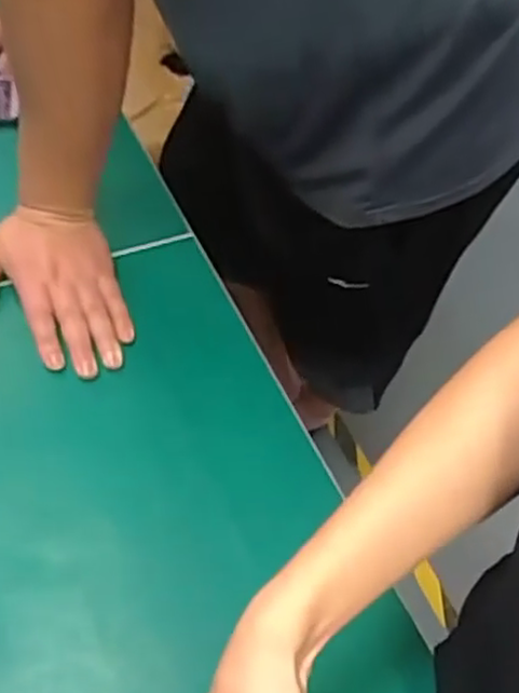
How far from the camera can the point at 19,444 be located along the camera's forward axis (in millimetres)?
641

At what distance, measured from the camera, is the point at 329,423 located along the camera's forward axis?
1526mm

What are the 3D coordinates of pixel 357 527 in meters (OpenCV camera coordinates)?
(0.048, 0.089, 0.352)

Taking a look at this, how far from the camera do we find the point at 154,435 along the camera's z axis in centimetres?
65.1

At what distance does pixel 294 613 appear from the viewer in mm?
339

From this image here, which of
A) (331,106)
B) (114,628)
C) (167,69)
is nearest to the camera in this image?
(114,628)

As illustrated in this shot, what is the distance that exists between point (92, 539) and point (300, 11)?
433mm

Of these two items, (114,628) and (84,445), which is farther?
(84,445)

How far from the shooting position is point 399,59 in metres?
0.664

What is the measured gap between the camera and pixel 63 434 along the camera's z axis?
2.124ft

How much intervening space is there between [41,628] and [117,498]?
0.125 meters

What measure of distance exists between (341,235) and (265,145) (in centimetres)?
11.9

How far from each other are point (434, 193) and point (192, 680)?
517 mm

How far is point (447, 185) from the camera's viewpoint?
2.524ft

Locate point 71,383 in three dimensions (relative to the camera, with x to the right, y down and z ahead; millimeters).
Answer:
(-166, 38, 666)

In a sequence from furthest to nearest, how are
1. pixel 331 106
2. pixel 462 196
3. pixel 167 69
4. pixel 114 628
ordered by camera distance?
pixel 167 69, pixel 462 196, pixel 331 106, pixel 114 628

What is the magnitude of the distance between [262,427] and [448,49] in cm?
33.4

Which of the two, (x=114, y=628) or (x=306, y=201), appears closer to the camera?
(x=114, y=628)

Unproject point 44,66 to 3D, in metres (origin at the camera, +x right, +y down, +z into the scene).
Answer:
(-0.156, -0.195, 0.596)

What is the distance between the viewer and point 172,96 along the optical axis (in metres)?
1.390

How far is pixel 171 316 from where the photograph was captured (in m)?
0.716

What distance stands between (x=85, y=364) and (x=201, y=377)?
0.103 meters

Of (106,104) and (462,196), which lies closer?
(106,104)
